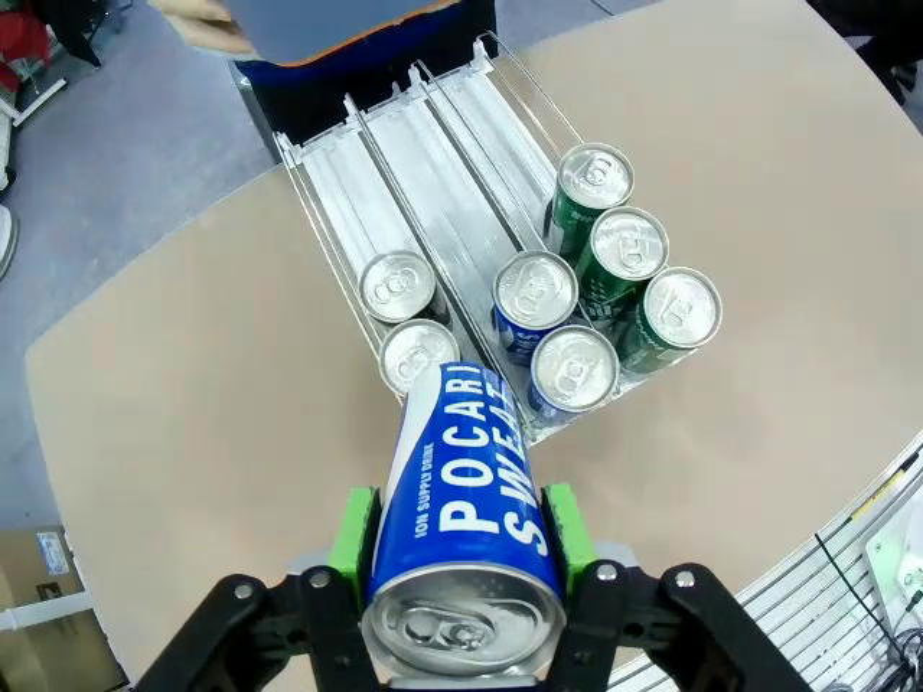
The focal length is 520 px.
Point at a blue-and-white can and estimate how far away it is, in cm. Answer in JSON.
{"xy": [537, 289], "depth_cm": 31.3}
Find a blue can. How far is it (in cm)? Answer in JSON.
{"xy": [463, 594], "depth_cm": 10.4}
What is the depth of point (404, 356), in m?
0.329
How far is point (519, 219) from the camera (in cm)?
46.7
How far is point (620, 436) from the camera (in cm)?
42.7
